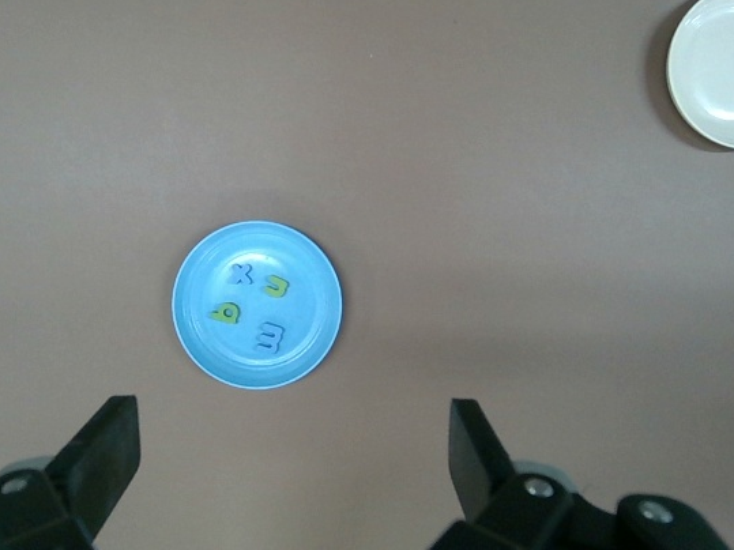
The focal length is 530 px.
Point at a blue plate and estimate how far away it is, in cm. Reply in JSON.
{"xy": [258, 290], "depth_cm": 64.0}
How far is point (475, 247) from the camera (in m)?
0.65
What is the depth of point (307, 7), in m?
0.64
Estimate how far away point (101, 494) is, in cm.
12.7
